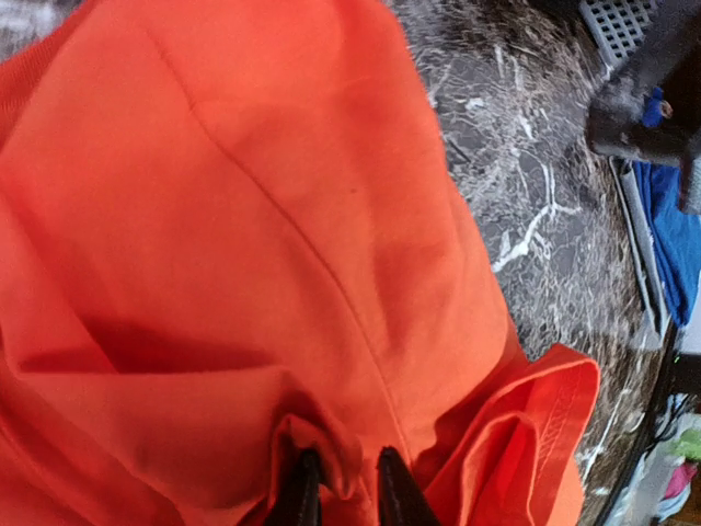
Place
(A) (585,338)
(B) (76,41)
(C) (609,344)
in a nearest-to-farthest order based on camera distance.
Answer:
1. (B) (76,41)
2. (A) (585,338)
3. (C) (609,344)

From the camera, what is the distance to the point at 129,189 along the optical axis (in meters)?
0.07

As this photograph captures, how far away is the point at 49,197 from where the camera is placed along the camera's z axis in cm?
5.7

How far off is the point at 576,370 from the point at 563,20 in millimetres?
292

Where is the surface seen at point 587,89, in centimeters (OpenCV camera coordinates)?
(21.2, -15.0, 25.0)

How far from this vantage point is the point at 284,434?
0.08m

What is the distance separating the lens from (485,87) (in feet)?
0.55

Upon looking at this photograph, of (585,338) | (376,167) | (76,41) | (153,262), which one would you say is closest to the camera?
(76,41)

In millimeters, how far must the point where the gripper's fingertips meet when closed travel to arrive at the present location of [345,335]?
36

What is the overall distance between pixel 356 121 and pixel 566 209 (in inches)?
6.79

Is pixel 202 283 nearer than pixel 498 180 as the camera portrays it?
Yes

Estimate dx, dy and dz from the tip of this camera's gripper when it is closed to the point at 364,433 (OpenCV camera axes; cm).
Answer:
(0.4, -0.7, 0.4)

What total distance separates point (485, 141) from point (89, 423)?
18.0 centimetres

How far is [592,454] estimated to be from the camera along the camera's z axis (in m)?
0.23

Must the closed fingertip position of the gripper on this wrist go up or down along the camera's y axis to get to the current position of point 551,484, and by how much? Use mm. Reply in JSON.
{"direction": "down", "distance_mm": 37}

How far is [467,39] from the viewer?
6.39 inches

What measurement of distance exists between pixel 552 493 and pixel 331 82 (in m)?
0.17

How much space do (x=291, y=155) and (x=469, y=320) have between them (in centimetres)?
7.0

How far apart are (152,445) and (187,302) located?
3.2cm

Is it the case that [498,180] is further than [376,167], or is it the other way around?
[498,180]

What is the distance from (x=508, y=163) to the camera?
0.561ft

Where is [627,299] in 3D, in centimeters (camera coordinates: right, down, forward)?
(25.7, 3.2, 27.0)

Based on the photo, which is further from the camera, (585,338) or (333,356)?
(585,338)

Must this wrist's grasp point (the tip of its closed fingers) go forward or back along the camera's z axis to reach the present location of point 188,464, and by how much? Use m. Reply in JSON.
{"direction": "back", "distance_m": 0.025}

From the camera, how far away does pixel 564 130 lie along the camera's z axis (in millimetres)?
212

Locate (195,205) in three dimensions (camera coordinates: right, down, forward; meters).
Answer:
(-0.033, -0.013, 0.081)

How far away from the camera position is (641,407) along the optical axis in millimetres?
318
